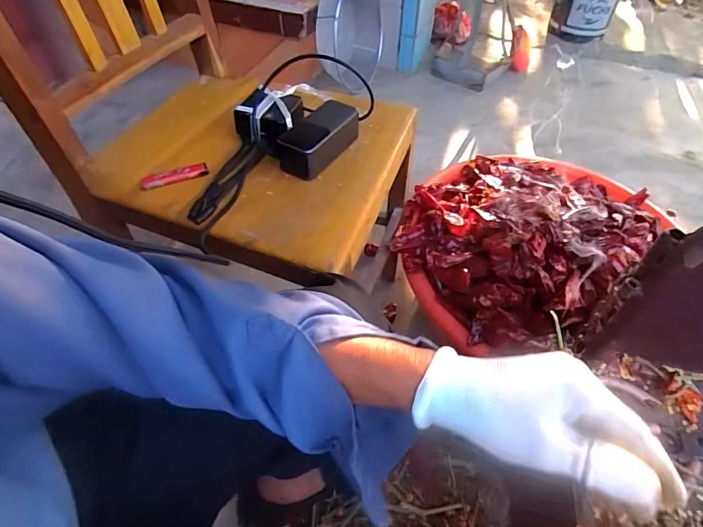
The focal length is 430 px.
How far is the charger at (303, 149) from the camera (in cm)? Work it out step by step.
Opposite edges: (196, 246), (368, 84)
Actual size ≈ 32.1 cm
Size in pixels = sqrt((368 - 196)^2 + (246 - 84)^2) = 236 px
Distance = focal length * actual size / size in pixels = 430 * 32.1 / 236 = 58.5 cm
